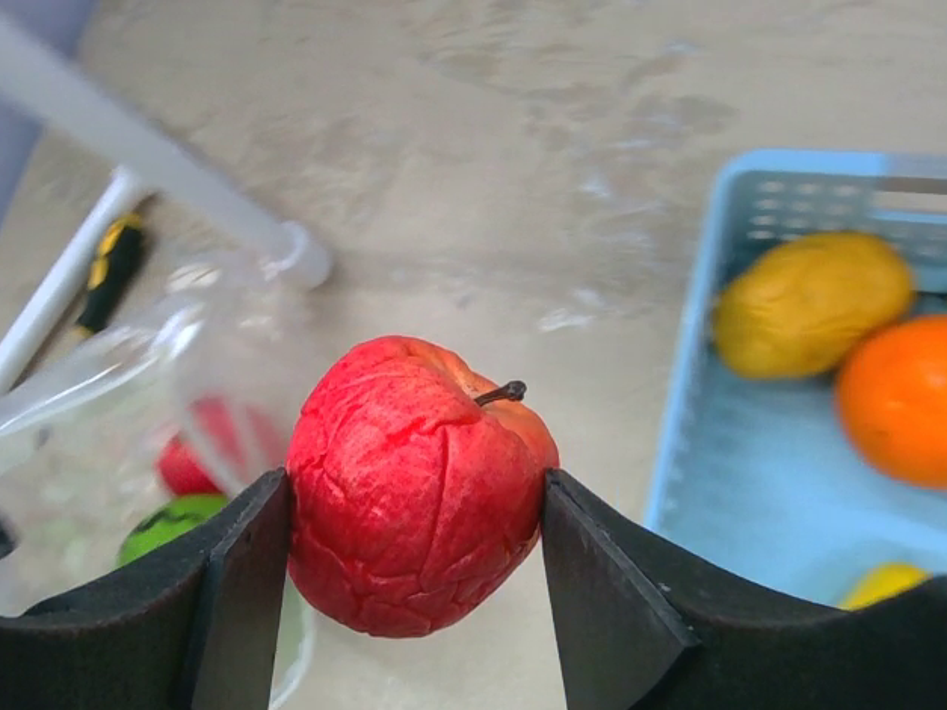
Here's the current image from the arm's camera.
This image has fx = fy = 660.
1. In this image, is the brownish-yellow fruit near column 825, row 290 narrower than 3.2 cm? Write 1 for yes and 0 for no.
0
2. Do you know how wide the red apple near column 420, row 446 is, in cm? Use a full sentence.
The real-world width of the red apple near column 420, row 446 is close to 5.8 cm.
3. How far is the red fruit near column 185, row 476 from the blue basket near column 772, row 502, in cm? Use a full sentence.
In the real scene, the red fruit near column 185, row 476 and the blue basket near column 772, row 502 are separated by 31.4 cm, point to point.
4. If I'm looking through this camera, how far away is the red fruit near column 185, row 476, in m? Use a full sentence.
The red fruit near column 185, row 476 has a depth from the camera of 0.368 m.
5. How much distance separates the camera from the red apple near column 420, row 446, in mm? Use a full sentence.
The distance from the camera to the red apple near column 420, row 446 is 131 mm.
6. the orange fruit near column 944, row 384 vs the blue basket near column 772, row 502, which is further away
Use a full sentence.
When the orange fruit near column 944, row 384 and the blue basket near column 772, row 502 are compared by camera distance, the farther is the blue basket.
